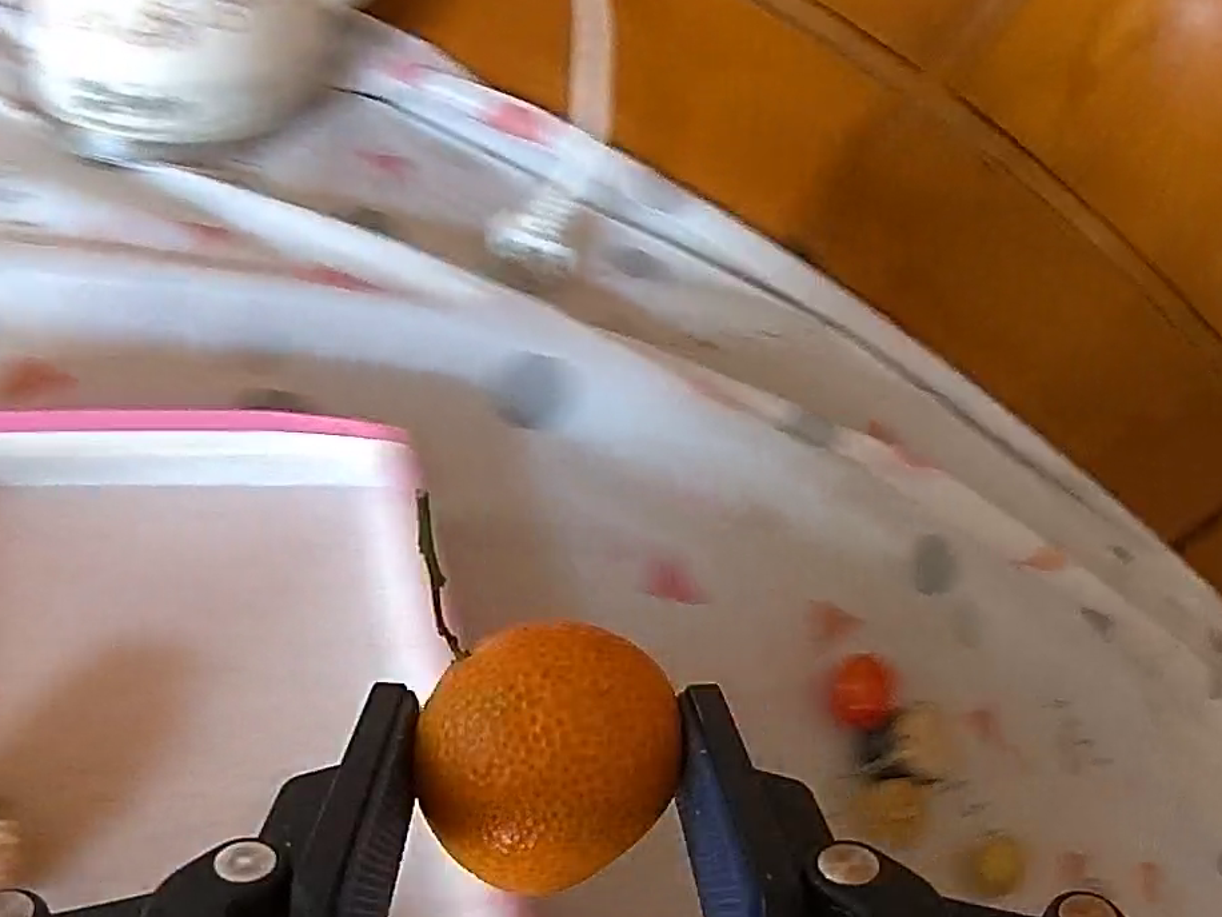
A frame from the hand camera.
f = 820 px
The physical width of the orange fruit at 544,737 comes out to 1.4 inches.
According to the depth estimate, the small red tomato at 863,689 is 11.7 inches from the camera.
